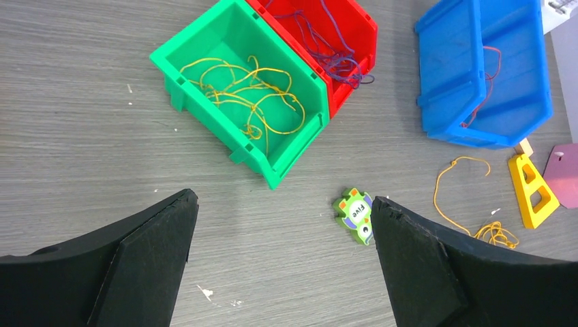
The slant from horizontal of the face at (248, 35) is 88 deg.
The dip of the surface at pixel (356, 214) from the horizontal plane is 1 deg.
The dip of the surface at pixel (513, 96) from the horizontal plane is 90 deg.
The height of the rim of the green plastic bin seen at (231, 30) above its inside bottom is 7.7 cm.
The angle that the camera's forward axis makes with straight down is 23 deg.
